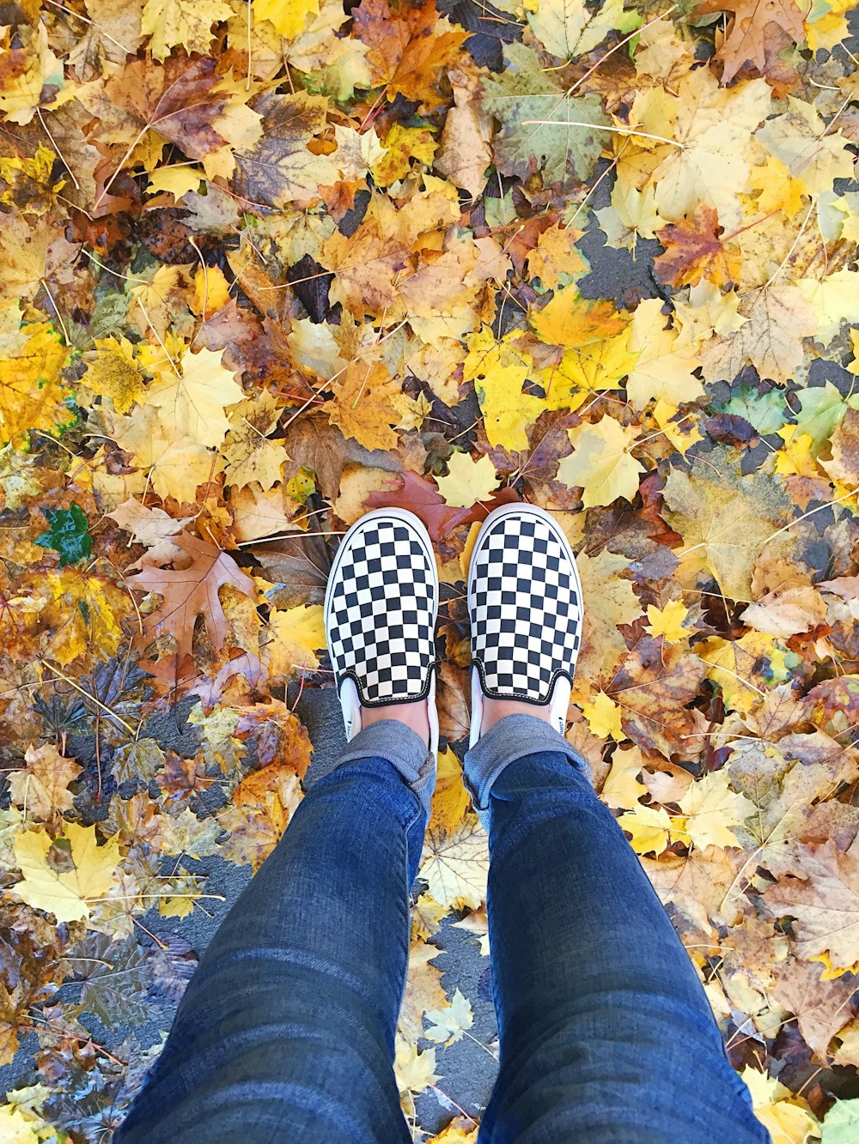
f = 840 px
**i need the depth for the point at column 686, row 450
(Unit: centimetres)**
85.1 centimetres.

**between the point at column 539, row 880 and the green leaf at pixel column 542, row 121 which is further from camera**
The green leaf at pixel column 542, row 121.

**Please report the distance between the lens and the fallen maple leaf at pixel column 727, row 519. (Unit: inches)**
33.5 inches.

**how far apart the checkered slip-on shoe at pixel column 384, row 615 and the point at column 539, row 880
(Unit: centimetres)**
32.1 centimetres.

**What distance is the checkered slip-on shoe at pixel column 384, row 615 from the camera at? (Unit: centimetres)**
85.9 centimetres.

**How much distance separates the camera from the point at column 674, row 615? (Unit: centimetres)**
85.9 centimetres.

